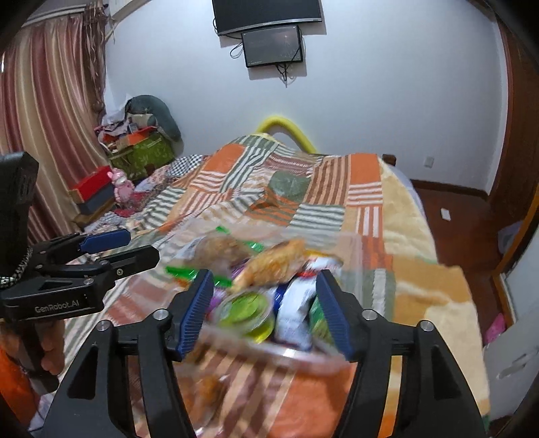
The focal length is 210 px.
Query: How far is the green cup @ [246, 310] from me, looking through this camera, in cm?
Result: About 17.5 cm
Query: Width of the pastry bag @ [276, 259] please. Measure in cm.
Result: About 4.1 cm
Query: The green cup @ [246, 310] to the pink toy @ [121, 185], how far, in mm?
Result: About 1134 mm
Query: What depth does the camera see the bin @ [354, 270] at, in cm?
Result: About 21.3 cm
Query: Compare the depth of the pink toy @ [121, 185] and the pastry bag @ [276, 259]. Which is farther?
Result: The pink toy
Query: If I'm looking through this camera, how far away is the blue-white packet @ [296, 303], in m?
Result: About 0.195 m
